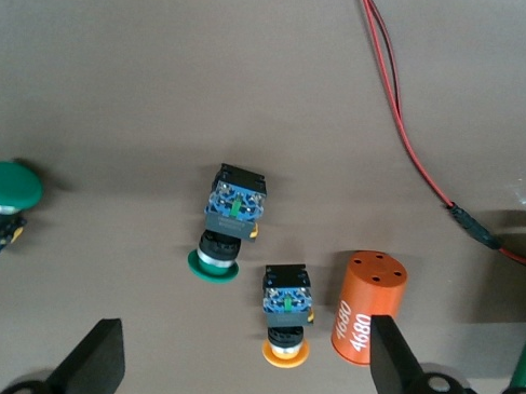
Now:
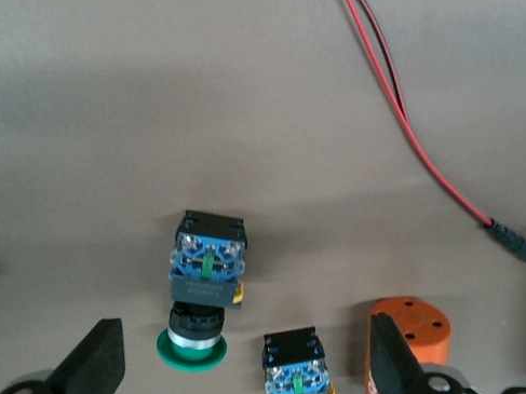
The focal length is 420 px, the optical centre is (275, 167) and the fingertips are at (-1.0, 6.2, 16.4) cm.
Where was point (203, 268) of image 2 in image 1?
[232, 209]
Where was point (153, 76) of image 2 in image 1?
[213, 59]
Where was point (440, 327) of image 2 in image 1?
[399, 276]
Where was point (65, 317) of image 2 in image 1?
[119, 230]
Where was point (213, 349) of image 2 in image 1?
[228, 269]
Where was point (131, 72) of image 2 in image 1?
[196, 54]
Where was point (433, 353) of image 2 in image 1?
[390, 294]
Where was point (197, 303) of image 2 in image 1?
[223, 233]
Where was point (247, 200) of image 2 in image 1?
[269, 161]
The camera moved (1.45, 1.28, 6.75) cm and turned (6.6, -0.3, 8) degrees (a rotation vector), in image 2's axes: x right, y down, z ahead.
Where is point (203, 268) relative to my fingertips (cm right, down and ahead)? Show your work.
Same point in image 1: (232, 209)
Lens distortion: small
Corrected for the turn = (232, 209) rotated by (-6.6, 0.3, -8) degrees = (243, 264)
Shift in x = 243 - 203 = 40 px
Pixels from centre = 243 - 275 = -32 px
Depth = (focal length · move right - pixels from centre · move ahead) / shift = (420 · 1.45 - (-32) · 6.75) / 40 = (609 - (-216)) / 40 = 825 / 40 = 20.6 cm
Right of the camera = (x - centre x) · depth / focal length = (203 - 275) · 20.6 / 420 = -3.5 cm
Down from the camera = (y - centre y) · depth / focal length = (268 - 167) · 20.6 / 420 = 5.0 cm
Offset = (right, down, depth) - fingertips = (-3.5, 5.0, 20.6) - (-1.0, 6.2, 16.4) = (-2.5, -1.2, 4.2) cm
Is that point where the fingertips would close? no
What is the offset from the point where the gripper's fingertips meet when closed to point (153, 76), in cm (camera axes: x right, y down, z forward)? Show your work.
Same point in image 1: (213, 59)
Lens distortion: small
Corrected for the turn = (213, 59) rotated by (-6.6, 0.3, -8) degrees = (206, 118)
Shift in x = 206 - 153 = 53 px
Pixels from centre = 206 - 275 = -69 px
Depth = (focal length · move right - pixels from centre · move ahead) / shift = (420 · 1.45 - (-69) · 6.75) / 53 = (609 - (-465.75)) / 53 = 1074.75 / 53 = 20.3 cm
Right of the camera = (x - centre x) · depth / focal length = (153 - 275) · 20.3 / 420 = -5.9 cm
Down from the camera = (y - centre y) · depth / focal length = (76 - 167) · 20.3 / 420 = -4.4 cm
Offset = (right, down, depth) - fingertips = (-5.9, -4.4, 20.3) - (-1.0, 6.2, 16.4) = (-4.9, -10.6, 3.9) cm
Is that point where the fingertips would close? no
